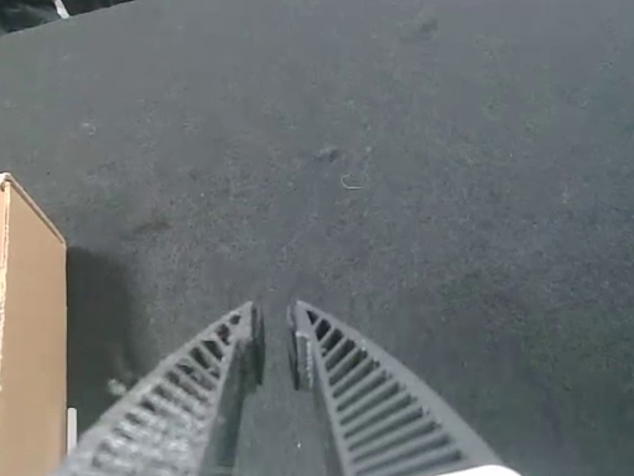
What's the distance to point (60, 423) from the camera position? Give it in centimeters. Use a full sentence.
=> The estimated depth of point (60, 423) from the camera is 20.9 centimeters.
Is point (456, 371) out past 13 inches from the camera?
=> nope
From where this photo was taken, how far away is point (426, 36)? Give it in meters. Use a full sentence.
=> From the viewpoint of this photo, point (426, 36) is 0.324 meters away.
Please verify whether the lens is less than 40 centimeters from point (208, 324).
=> yep
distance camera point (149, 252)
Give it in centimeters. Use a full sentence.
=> Relative to the camera, point (149, 252) sits at a depth of 26.2 centimeters.
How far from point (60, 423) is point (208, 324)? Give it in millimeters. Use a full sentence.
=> The 3D distance between point (208, 324) and point (60, 423) comes to 66 millimeters.
